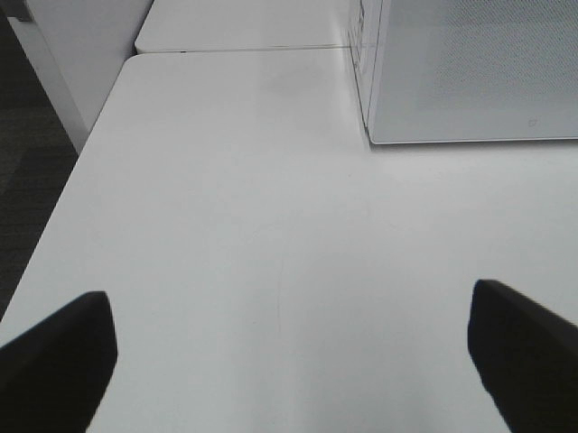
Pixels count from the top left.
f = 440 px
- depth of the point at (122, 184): 506 mm
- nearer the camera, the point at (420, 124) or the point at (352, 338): the point at (352, 338)
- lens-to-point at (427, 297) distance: 393 mm
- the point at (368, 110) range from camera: 497 mm
